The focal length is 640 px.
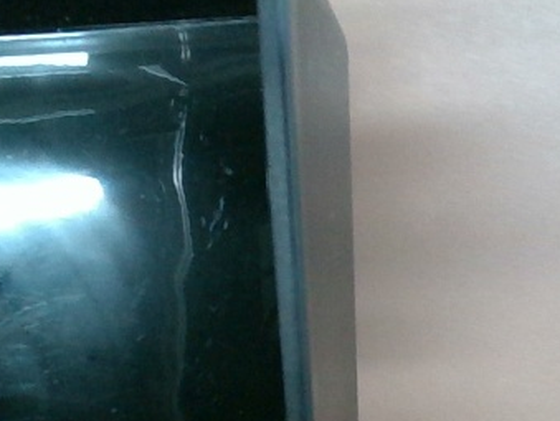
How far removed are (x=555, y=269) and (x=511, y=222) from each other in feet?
0.11

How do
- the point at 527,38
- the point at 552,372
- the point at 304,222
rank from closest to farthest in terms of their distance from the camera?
the point at 304,222
the point at 527,38
the point at 552,372

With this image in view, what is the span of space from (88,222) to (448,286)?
18.2cm

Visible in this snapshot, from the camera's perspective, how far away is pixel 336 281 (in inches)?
5.07

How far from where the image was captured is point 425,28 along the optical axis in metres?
0.30

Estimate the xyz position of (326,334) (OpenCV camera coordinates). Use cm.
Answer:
(0.8, 2.2, 11.4)

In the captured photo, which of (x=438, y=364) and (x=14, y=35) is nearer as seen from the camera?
(x=14, y=35)

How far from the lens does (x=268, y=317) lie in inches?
7.87

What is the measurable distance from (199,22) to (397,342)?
0.20 m

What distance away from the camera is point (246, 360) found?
212mm

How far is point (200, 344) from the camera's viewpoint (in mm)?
215

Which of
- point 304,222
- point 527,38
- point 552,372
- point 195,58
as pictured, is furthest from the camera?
point 552,372

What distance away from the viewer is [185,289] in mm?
214

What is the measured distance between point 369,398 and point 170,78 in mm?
214

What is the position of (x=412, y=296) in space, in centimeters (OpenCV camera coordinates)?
(6.9, 4.5, 32.6)

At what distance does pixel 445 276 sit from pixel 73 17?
20.6 centimetres

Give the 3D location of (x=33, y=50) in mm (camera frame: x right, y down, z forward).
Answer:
(-75, -49, 216)

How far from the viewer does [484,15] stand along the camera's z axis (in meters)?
0.29

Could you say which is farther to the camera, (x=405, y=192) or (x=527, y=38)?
(x=405, y=192)

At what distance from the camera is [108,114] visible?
0.697 ft

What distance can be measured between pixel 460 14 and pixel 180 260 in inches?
7.05

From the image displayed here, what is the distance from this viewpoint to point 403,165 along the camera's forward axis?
31.6cm

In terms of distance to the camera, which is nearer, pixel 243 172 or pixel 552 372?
pixel 243 172
